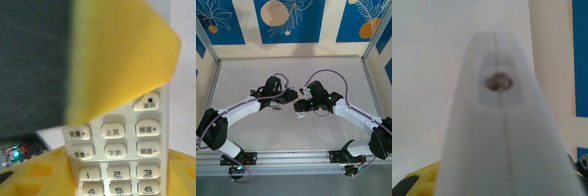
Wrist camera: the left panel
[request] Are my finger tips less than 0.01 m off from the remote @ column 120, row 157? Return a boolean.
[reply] False
